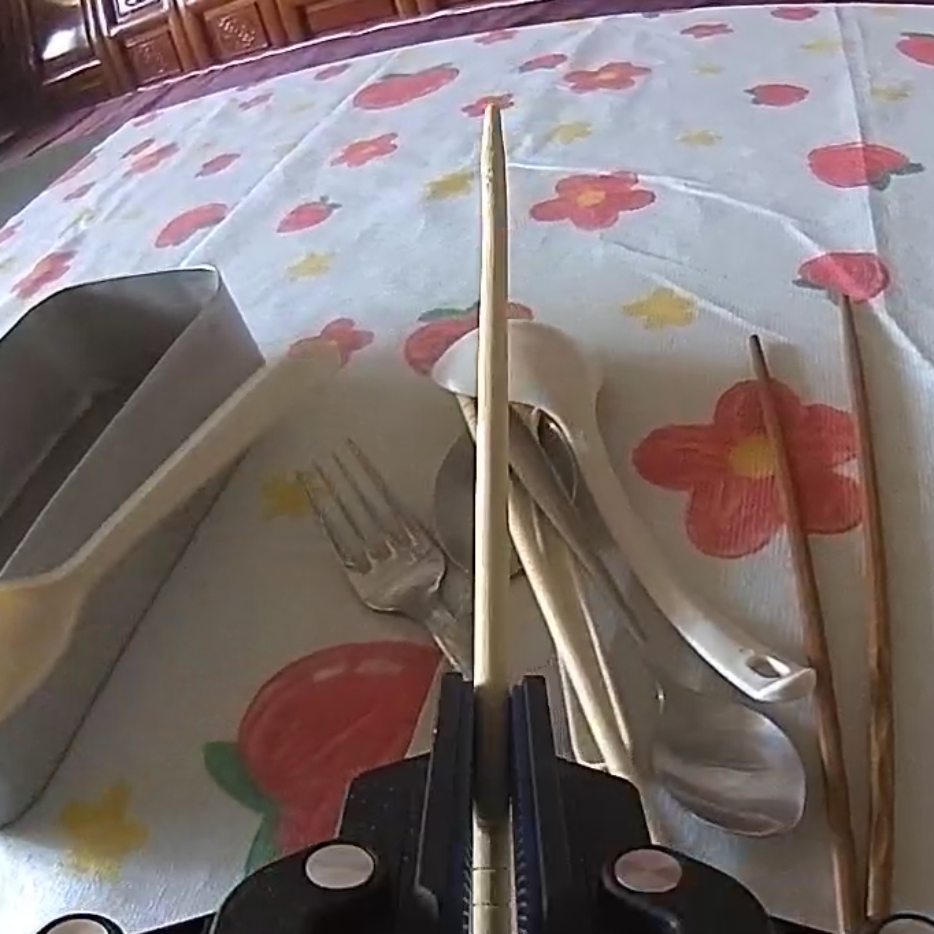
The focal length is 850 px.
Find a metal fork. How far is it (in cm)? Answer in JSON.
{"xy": [393, 556], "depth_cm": 24.6}
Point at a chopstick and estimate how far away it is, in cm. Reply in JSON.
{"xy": [773, 427], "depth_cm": 23.7}
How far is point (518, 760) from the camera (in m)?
0.101
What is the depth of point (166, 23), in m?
1.372
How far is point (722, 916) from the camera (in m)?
0.071
